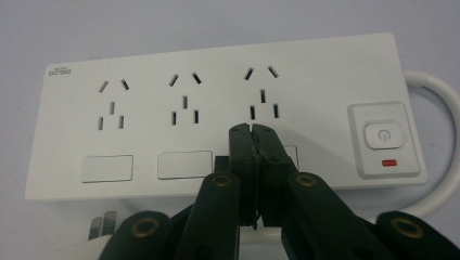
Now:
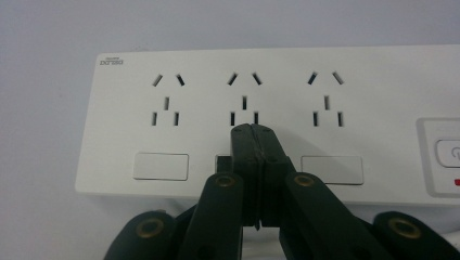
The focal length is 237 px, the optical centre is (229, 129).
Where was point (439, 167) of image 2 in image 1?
[368, 150]
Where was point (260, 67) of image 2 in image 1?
[200, 67]
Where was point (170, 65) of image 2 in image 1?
[115, 71]
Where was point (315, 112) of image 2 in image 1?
[252, 106]
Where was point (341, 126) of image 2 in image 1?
[277, 117]
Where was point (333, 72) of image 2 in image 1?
[268, 66]
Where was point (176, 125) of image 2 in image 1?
[121, 128]
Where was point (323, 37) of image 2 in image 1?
[268, 34]
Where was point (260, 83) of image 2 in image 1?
[200, 82]
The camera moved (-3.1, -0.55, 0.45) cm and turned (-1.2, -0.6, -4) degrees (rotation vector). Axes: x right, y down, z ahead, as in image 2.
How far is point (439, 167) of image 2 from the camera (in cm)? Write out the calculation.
Same point in image 1: (368, 150)
Lens distortion: small
Without the rotation = (368, 150) rotated by (1.2, 0.6, 4) degrees = (369, 155)
Parallax in x = 369 − 439 = -70 px
Pixels from centre = 369 − 229 = 140 px
Depth = (focal length × move right − pixels from centre × move ahead) / parallax = (237 × (-3.1) − 140 × 0.45) / (-70) = (-734.7 − 63) / (-70) = -797.7 / (-70) = 11.4 cm
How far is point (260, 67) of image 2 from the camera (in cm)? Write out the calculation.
Same point in image 1: (200, 67)
Lens distortion: small
Without the rotation = (200, 67) rotated by (1.2, 0.6, 4) degrees = (207, 60)
Parallax in x = 207 − 260 = -53 px
Pixels from centre = 207 − 229 = -22 px
Depth = (focal length × move right − pixels from centre × move ahead) / parallax = (237 × (-3.1) − (-22) × 0.45) / (-53) = (-734.7 − (-9.9)) / (-53) = -724.8 / (-53) = 13.7 cm
